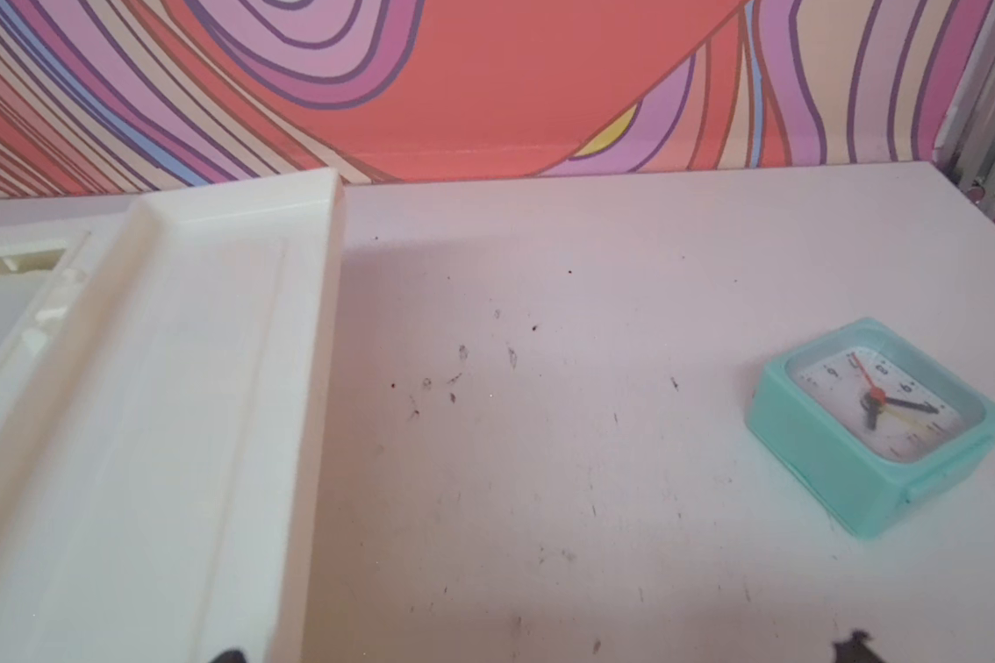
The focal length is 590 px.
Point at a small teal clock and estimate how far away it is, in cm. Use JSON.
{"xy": [880, 428], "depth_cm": 21.1}
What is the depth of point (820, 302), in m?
0.307
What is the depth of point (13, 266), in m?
0.224
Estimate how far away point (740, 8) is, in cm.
38.0
